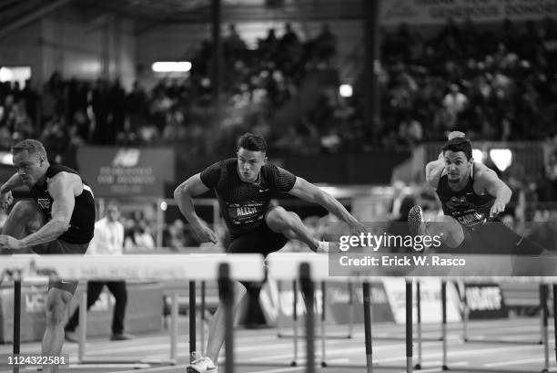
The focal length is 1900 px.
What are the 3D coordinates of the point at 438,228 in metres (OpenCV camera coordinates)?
(1.26, 0.33, 14.90)

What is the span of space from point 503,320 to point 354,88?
54.8 feet

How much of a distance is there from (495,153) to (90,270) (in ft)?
101

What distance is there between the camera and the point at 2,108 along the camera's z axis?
41.3 metres

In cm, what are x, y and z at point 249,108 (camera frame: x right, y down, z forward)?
(-76, -207, 5026)

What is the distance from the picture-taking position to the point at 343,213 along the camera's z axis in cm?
1499

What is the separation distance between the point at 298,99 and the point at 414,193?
13.8 metres

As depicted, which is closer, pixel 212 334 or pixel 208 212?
pixel 212 334

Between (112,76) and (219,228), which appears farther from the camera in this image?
(112,76)

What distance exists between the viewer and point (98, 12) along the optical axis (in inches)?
2109

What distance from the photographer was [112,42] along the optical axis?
54.8 m

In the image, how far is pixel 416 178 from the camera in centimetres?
4270

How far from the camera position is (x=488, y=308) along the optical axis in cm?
3706

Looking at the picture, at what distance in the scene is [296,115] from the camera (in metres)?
51.0

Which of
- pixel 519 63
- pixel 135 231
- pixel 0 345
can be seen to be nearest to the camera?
pixel 0 345

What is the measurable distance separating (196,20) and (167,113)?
7.41 m

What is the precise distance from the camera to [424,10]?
49.6 m

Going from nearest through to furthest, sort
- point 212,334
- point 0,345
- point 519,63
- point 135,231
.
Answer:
point 212,334, point 0,345, point 135,231, point 519,63

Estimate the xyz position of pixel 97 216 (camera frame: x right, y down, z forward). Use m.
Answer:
(-3.14, 0.52, 32.97)

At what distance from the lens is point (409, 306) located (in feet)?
51.7

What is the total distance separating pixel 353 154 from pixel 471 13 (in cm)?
654

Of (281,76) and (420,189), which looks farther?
(281,76)

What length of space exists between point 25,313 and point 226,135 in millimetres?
20386
